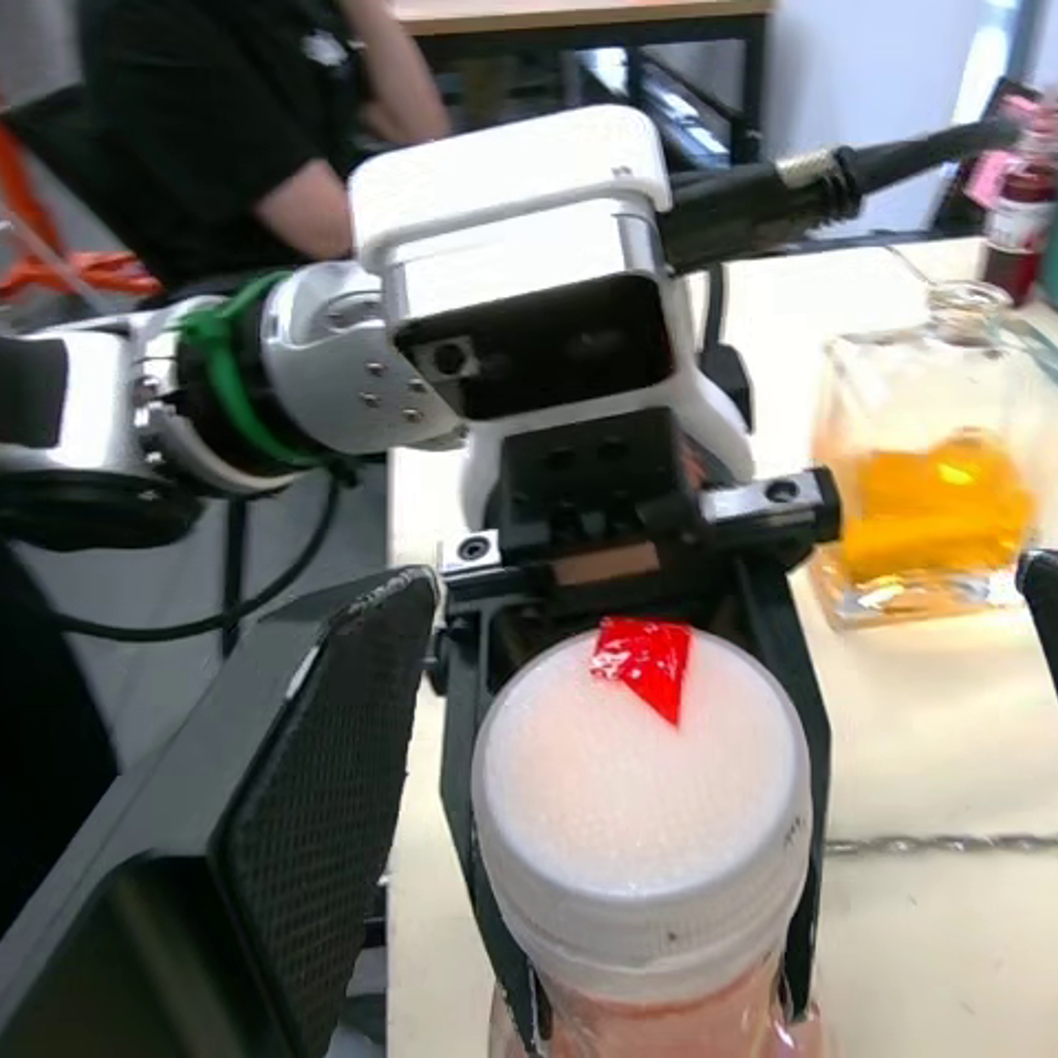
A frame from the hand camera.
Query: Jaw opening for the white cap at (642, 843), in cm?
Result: The white cap at (642, 843): about 3.4 cm.
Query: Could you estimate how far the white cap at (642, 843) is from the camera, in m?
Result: I'd estimate 0.082 m.
